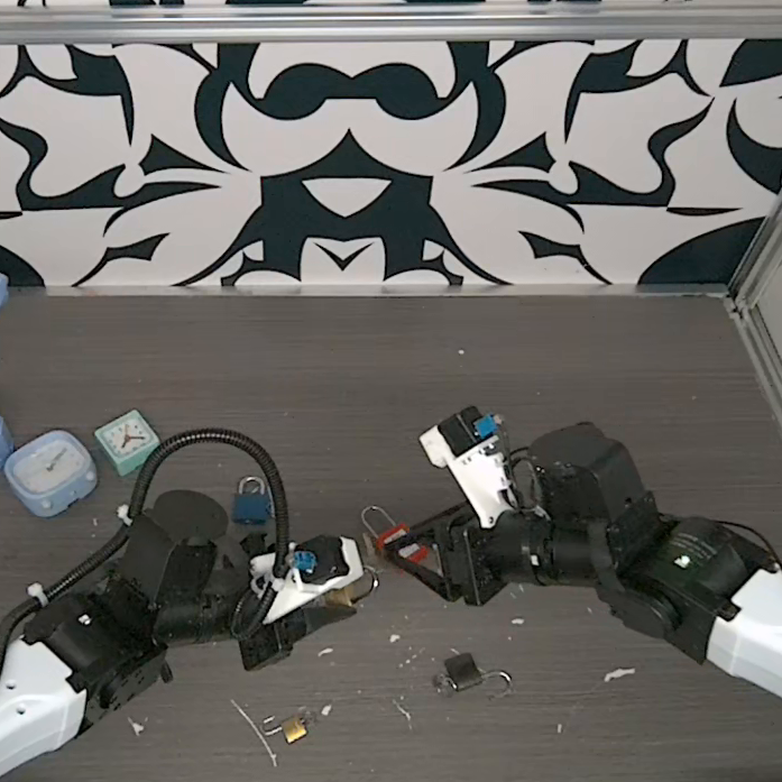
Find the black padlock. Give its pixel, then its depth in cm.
(462, 671), 88.5 cm
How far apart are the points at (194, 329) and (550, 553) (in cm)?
73.8
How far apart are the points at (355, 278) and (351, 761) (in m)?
0.684
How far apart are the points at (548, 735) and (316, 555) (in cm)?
38.7
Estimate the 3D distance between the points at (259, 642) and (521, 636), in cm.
36.0
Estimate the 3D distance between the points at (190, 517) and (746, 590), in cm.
37.2
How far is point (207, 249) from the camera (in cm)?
123.2
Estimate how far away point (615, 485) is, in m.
0.580
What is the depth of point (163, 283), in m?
1.275
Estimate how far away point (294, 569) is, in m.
0.641
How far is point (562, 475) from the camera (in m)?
0.589
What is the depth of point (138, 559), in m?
0.604
